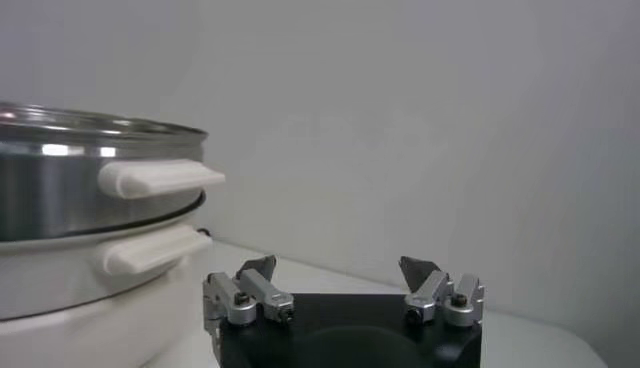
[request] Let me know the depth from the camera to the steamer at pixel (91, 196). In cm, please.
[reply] 22.6 cm.
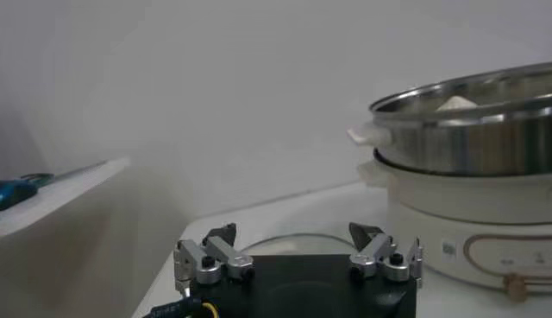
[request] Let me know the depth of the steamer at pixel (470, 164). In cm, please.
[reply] 28.8 cm.
